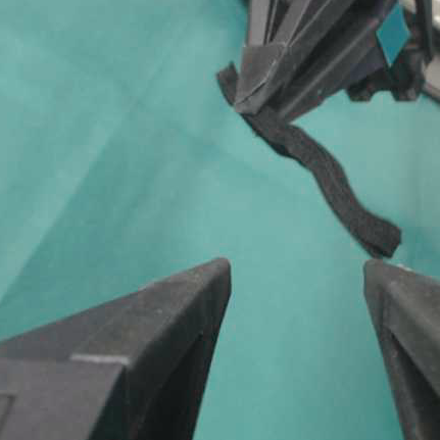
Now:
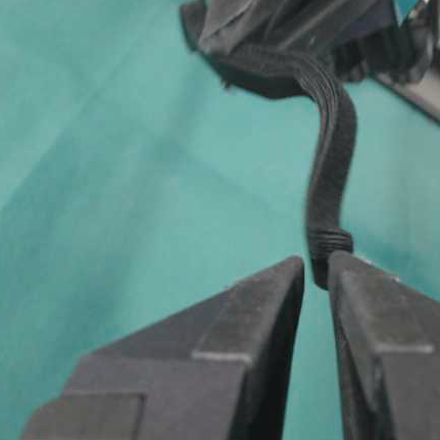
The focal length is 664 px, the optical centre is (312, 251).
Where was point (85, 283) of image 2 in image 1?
[138, 263]
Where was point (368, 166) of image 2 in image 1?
[382, 152]
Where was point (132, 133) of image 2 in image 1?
[170, 133]
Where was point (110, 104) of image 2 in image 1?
[150, 109]
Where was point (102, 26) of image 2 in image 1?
[139, 39]
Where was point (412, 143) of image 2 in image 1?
[424, 129]
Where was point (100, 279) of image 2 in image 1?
[150, 259]
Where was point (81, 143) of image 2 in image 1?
[127, 144]
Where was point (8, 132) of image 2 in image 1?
[67, 138]
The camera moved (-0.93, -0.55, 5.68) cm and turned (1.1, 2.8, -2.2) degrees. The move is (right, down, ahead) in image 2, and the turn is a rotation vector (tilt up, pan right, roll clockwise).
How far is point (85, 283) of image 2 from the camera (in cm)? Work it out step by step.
Same point in image 1: (138, 263)
Lens distortion: small
With the camera's turn undone = (138, 263) rotated by (-1.1, -2.8, 2.2) degrees = (102, 269)
Parallax in x = 102 - 85 = 17 px
Pixels from centre = 102 - 312 = -210 px
Depth = (focal length * move right - pixels from centre * move ahead) / parallax = (664 * (-0.93) - (-210) * 5.68) / 17 = (-617.52 - (-1192.8)) / 17 = 575.28 / 17 = 33.8 cm
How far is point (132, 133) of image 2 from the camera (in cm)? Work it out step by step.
Same point in image 1: (170, 133)
Lens distortion: small
With the camera's turn undone = (170, 133) rotated by (-1.1, -2.8, 2.2) degrees = (141, 139)
Parallax in x = 141 - 132 = 9 px, too small to triangulate
Depth: about 41.3 cm
